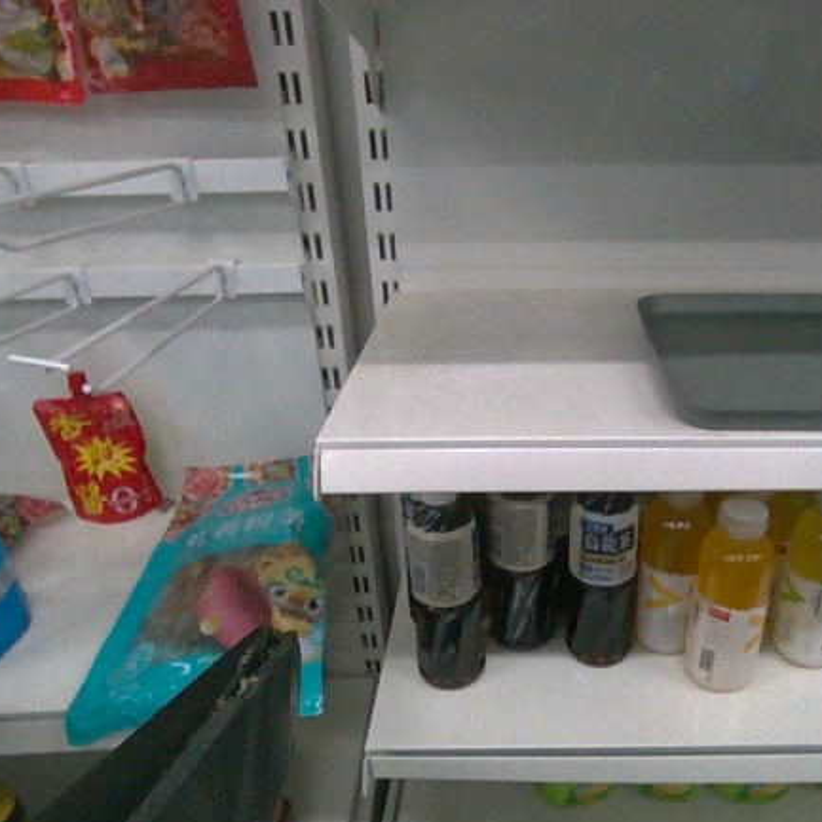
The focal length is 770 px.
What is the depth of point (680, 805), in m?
0.904
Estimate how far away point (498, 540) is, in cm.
70.5
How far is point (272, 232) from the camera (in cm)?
78.5
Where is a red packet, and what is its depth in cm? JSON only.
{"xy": [101, 456], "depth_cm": 84.5}
